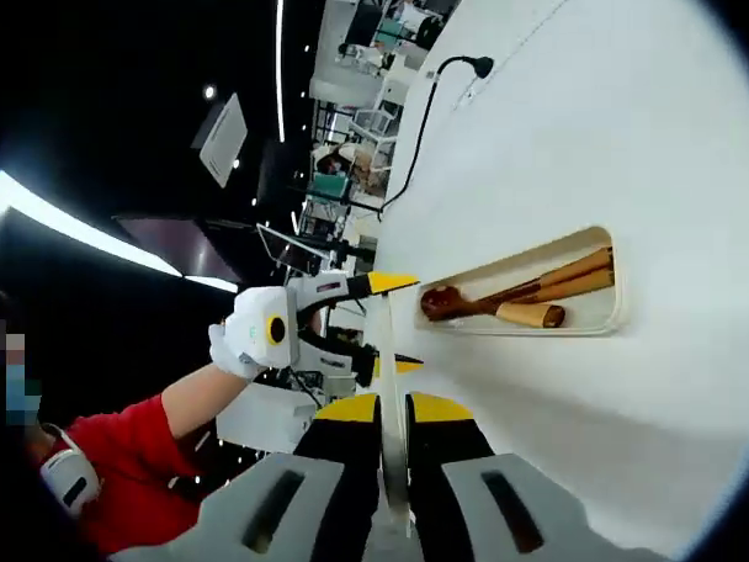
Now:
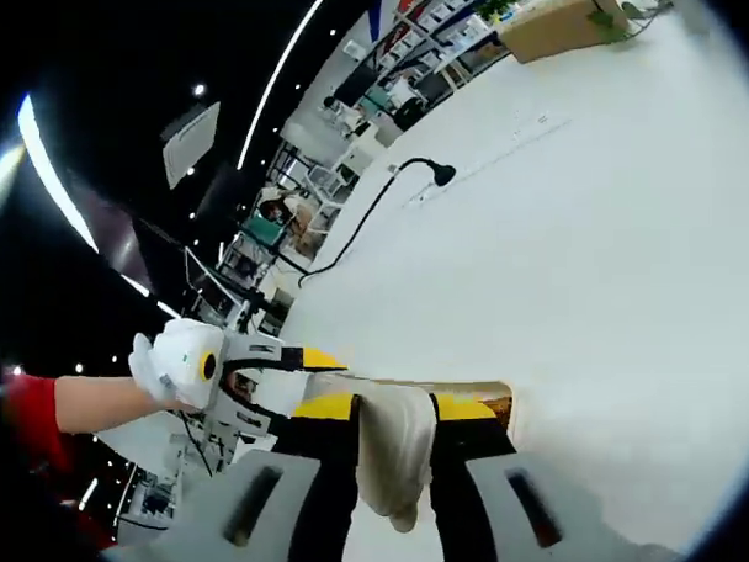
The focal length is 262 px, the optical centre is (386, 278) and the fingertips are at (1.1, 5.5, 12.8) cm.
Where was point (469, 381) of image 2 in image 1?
[567, 235]
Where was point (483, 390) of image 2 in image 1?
[580, 246]
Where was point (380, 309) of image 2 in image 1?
[460, 210]
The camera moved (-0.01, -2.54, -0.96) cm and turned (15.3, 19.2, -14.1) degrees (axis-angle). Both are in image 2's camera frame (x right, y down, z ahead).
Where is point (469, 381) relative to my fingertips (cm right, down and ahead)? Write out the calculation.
Same point in image 1: (567, 235)
Lens distortion: too large to triangulate
Depth: about 15.0 cm
Right of the camera: about 5.2 cm
Down from the camera: about 6.5 cm
Offset = (right, down, depth) - fingertips = (5.2, 6.5, 15.0) - (1.1, 5.5, 12.8) = (4.1, 1.0, 2.2) cm
Between the fingers? no
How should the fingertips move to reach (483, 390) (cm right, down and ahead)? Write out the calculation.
Same point in image 1: (580, 246)
Lens distortion: too large to triangulate
Depth: about 14.2 cm
Right of the camera: about 5.9 cm
Down from the camera: about 6.8 cm
Offset = (right, down, depth) - fingertips = (5.9, 6.8, 14.2) - (1.1, 5.5, 12.8) = (4.8, 1.3, 1.4) cm
Between the fingers? maybe
